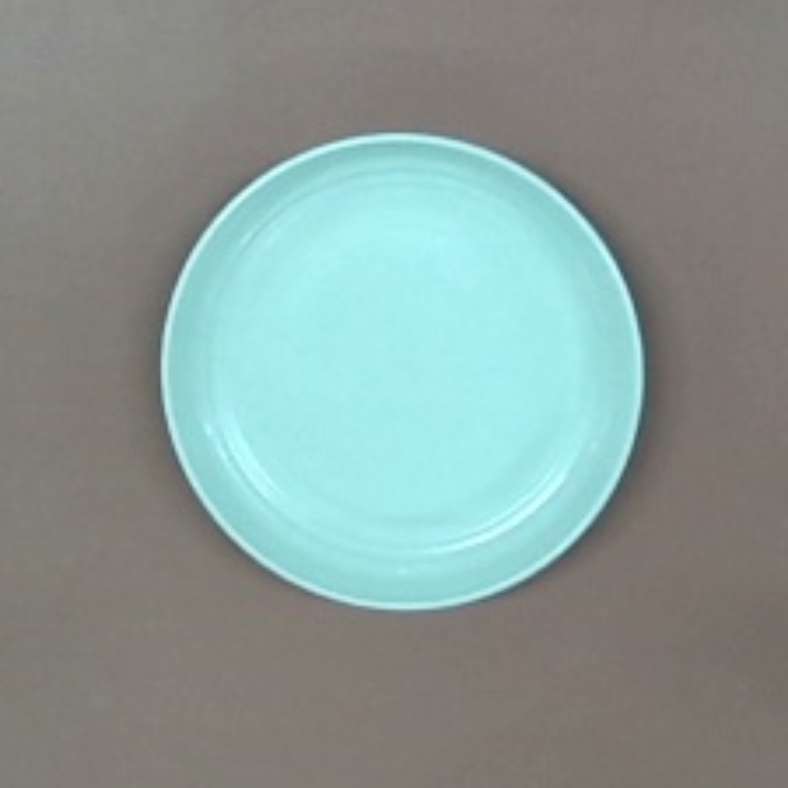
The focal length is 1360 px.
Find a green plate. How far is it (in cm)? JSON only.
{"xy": [408, 372], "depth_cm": 57.4}
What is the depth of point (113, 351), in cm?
58.4
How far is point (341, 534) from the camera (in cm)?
58.4
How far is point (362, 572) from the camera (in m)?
0.579
